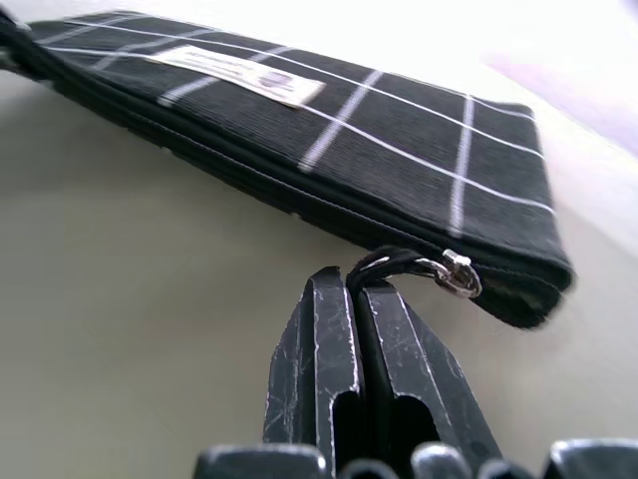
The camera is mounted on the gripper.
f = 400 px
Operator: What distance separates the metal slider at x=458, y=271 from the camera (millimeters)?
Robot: It's roughly 95 millimeters from the lens.
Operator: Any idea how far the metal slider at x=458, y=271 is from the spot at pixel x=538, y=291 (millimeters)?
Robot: I get 24 millimeters.
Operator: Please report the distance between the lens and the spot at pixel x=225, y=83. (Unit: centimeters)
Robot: I'd estimate 15.4 centimeters.
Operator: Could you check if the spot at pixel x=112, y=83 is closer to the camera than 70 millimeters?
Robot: nope
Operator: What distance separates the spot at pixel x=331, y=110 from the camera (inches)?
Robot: Looks like 5.7 inches.
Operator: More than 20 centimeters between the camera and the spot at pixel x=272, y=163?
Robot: nope
